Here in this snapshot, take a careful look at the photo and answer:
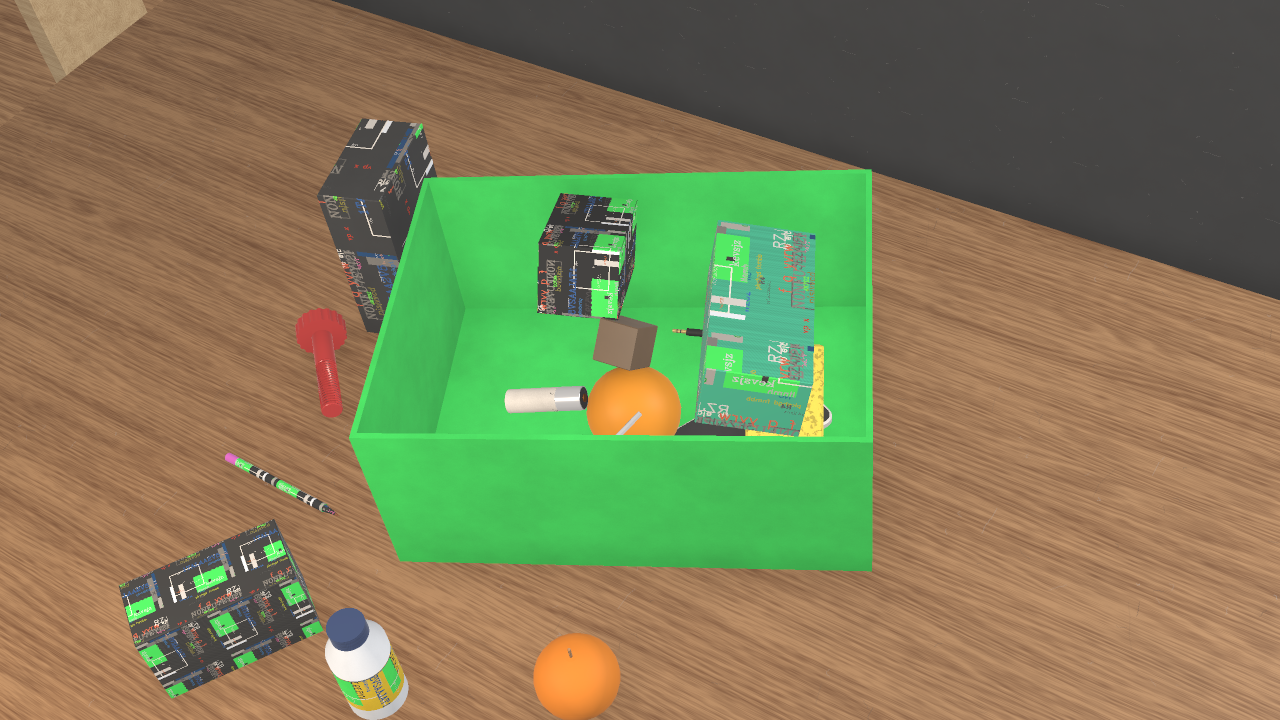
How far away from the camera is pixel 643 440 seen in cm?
111.4

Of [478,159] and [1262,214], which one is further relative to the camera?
[478,159]

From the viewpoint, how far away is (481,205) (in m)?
1.36

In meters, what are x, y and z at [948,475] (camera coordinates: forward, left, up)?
(1.269, -0.263, -0.099)

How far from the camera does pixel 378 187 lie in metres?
1.32

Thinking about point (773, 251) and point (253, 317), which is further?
point (253, 317)

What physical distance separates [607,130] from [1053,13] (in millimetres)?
524

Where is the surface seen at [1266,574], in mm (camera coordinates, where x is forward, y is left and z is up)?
(1172, -494, -169)

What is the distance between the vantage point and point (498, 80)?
67.25 inches

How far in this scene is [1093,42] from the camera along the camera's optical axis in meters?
1.28

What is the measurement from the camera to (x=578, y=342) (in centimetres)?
141.7

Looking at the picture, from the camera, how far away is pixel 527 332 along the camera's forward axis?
1433 millimetres

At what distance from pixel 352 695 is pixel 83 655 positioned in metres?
0.26

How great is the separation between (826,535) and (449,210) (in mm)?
463

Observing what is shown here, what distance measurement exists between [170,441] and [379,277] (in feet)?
0.82

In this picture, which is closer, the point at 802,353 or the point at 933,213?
the point at 802,353

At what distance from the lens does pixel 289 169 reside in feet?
5.39
